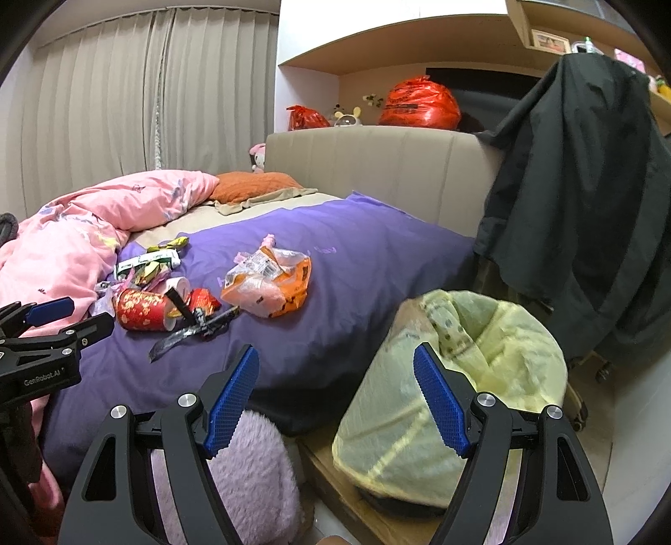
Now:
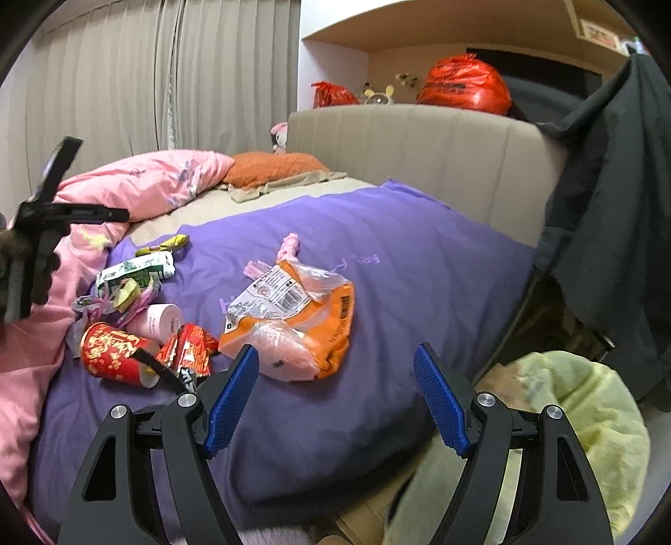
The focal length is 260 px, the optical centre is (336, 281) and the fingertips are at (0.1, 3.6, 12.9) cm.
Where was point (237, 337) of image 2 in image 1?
[234, 287]
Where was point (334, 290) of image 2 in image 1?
[298, 264]
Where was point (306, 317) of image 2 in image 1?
[279, 281]
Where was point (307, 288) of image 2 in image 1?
[279, 263]
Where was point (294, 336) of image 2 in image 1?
[270, 283]
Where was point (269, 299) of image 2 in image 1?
[254, 270]
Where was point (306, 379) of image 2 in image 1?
[278, 310]
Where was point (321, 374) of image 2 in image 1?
[287, 304]
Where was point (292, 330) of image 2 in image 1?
[269, 281]
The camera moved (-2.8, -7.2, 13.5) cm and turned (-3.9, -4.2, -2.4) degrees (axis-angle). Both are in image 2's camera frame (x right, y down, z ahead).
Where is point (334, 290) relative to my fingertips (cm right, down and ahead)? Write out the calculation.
Same point in image 1: (298, 264)
Lens distortion: small
With the camera's turn undone = (298, 264) rotated by (3.9, 4.2, 2.4) degrees = (318, 245)
Disparity in y = 245 − 290 = -45 px
Pixels from centre = 245 − 281 = -36 px
Depth = (focal length × move down − pixels from centre × move ahead) / disparity = (260 × (-7.2) − (-36) × 13.5) / (-45) = (-1872 − (-486)) / (-45) = -1386 / (-45) = 30.8 cm
Right of the camera = (x − centre x) × depth / focal length = (334 − 336) × 30.8 / 260 = -0.2 cm
Down from the camera = (y − centre y) × depth / focal length = (290 − 281) × 30.8 / 260 = 1.1 cm
From the fingertips = (right, down, depth) − fingertips = (-0.2, 1.1, 30.8) − (0.1, 3.6, 12.9) = (-0.3, -2.5, 17.9) cm
Would closing now pinch that exact spot? no
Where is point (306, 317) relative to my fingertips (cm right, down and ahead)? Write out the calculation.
Same point in image 1: (279, 281)
Lens distortion: small
With the camera's turn undone = (279, 281) rotated by (3.9, 4.2, 2.4) degrees = (299, 261)
Disparity in y = 261 − 317 = -56 px
Pixels from centre = 261 − 281 = -20 px
Depth = (focal length × move down − pixels from centre × move ahead) / disparity = (260 × (-7.2) − (-20) × 13.5) / (-56) = (-1872 − (-270)) / (-56) = -1602 / (-56) = 28.6 cm
Right of the camera = (x − centre x) × depth / focal length = (306 − 336) × 28.6 / 260 = -3.3 cm
Down from the camera = (y − centre y) × depth / focal length = (317 − 281) × 28.6 / 260 = 4.0 cm
From the fingertips = (right, down, depth) − fingertips = (-3.3, 4.0, 28.6) − (0.1, 3.6, 12.9) = (-3.4, 0.4, 15.7) cm
Would closing now pinch that exact spot? no
